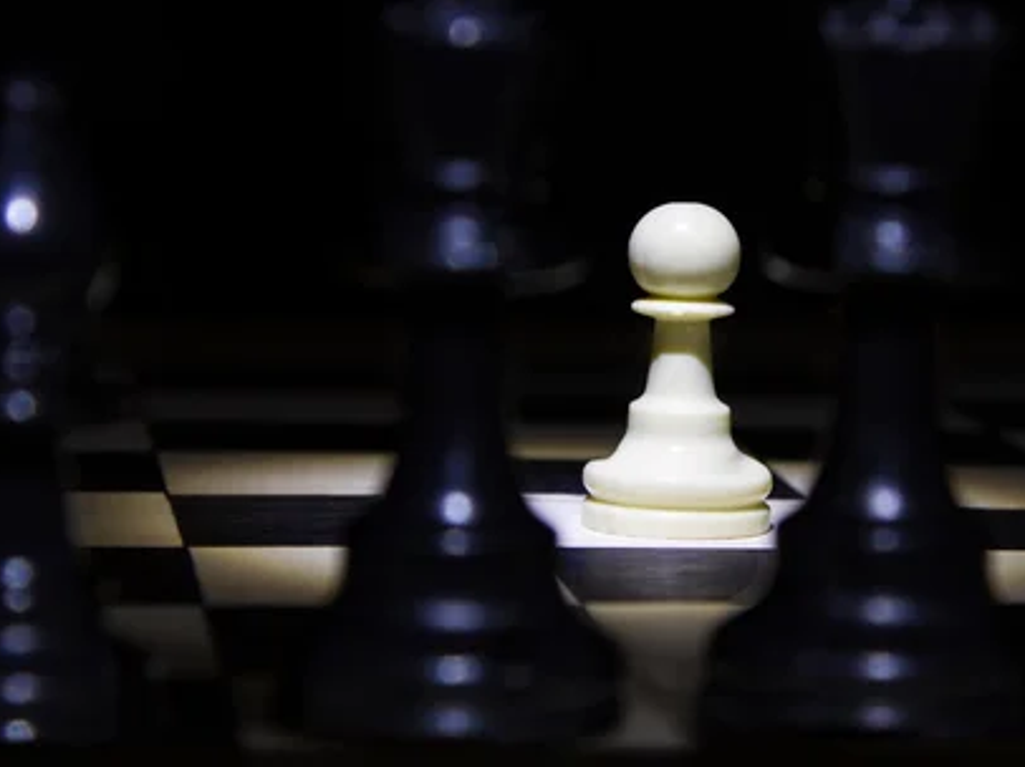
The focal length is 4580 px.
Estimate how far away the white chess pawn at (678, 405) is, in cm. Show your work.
Edges: (683, 201), (681, 541)
True size: about 4.4 cm
Size in the image = sqrt((683 - 681)^2 + (541 - 201)^2) = 340 px
Distance = focal length * true size / size in the image = 4580 * 4.4 / 340 = 59.3 cm
